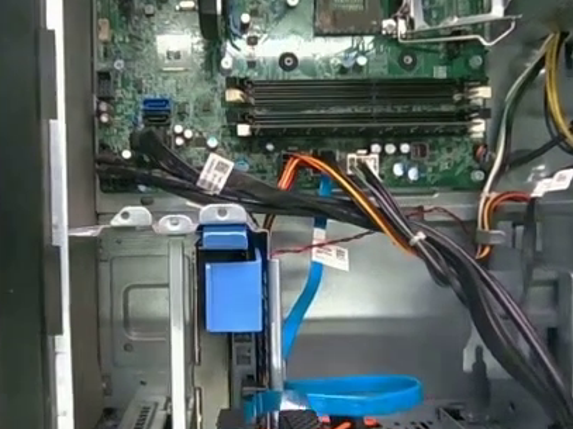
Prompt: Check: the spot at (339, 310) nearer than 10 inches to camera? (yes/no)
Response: No

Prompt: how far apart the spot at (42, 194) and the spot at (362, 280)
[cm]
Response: I'd say 24.0 centimetres.

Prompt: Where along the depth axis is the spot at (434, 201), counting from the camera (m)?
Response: About 0.372 metres.

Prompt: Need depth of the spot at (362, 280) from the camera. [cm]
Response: The camera is 37.9 centimetres from the spot at (362, 280).

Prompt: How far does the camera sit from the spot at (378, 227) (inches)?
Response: Depth: 12.2 inches.

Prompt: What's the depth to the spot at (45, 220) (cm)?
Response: Maybe 18.8 centimetres.

